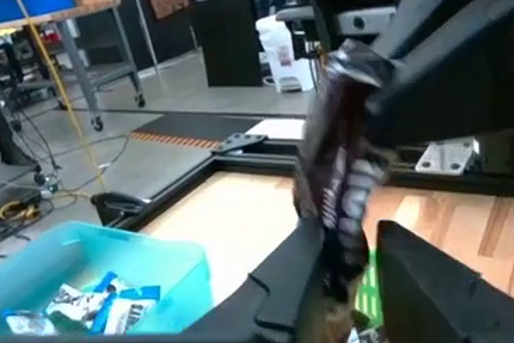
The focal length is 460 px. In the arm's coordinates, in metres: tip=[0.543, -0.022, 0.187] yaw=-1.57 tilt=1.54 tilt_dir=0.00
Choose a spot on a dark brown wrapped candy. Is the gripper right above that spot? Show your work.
Dark brown wrapped candy: pixel (332, 177)
Going straight down, the gripper lands at: (352, 239)
Offset right in the image ≈ -0.003 m
Offset up in the image ≈ -0.002 m
Image right, in the arm's axes = (cos(yaw), sin(yaw)) = (cos(-1.57), sin(-1.57)) = (0.001, -1.000)
Image up, in the arm's axes = (-sin(yaw), cos(yaw)) = (1.000, 0.001)
Move = offset right × image right + offset up × image up = -0.003 × (0.001, -1.000) + (-0.002) × (1.000, 0.001) = (-0.002, 0.003) m
Target = tip + move = (0.543, -0.022) + (-0.002, 0.003) = (0.541, -0.019) m
Distance to move = √((-0.002)² + 0.003²) = 0.004 m
Lined up (within 0.02 m)? 0.004 < 0.02, so yes
